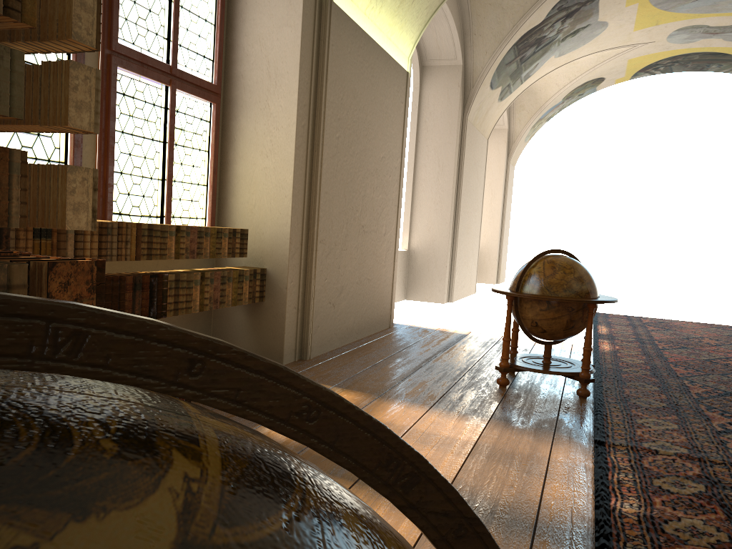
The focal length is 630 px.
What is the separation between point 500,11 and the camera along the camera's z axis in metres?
13.0

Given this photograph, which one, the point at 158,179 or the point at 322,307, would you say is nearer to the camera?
the point at 158,179

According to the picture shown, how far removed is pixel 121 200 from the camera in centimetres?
554

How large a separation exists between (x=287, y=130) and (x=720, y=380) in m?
5.76

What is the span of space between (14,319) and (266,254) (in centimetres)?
653

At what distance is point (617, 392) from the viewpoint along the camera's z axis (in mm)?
6500

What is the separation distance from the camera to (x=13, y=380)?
38 cm

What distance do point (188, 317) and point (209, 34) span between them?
292 centimetres

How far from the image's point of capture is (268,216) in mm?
6774

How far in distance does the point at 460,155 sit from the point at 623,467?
1089 cm

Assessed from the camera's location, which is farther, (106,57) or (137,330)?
(106,57)

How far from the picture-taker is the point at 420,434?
479cm

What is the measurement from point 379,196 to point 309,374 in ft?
11.5

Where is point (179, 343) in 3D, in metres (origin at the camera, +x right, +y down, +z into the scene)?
(-0.11, 0.03, 0.39)

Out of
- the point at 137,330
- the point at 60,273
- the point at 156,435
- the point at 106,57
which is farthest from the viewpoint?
the point at 106,57

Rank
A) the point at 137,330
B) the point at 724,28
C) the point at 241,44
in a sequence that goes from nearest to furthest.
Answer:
1. the point at 137,330
2. the point at 241,44
3. the point at 724,28

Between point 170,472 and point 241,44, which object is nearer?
point 170,472

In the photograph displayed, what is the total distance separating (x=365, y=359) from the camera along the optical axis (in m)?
7.45

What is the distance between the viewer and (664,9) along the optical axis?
15416 millimetres

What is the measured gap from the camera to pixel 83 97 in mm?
2625

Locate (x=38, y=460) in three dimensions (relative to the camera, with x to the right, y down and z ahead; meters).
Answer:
(-0.15, 0.08, 0.29)

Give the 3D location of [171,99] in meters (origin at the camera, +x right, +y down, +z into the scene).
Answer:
(-1.82, -1.76, 5.94)

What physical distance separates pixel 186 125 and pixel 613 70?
57.4ft
